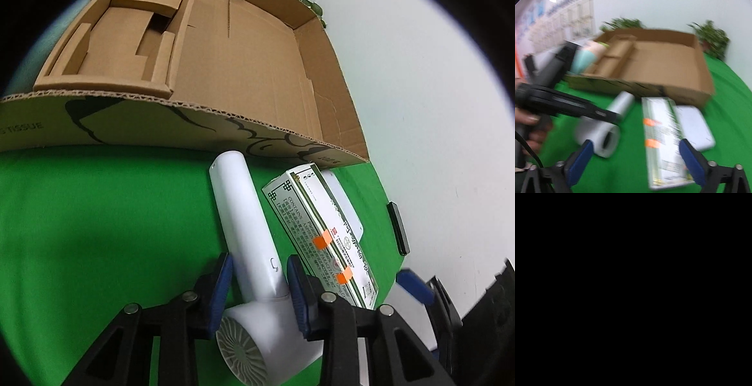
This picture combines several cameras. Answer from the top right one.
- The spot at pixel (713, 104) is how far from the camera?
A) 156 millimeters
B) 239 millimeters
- B)
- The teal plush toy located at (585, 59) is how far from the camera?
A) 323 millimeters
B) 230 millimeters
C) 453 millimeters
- A)
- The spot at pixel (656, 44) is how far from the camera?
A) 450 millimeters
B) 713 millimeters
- A)
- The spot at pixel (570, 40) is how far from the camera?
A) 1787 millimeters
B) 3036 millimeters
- A)
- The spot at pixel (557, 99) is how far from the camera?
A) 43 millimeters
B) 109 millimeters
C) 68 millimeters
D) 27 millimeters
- B)
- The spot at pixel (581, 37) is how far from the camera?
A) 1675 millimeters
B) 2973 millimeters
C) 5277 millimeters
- A)
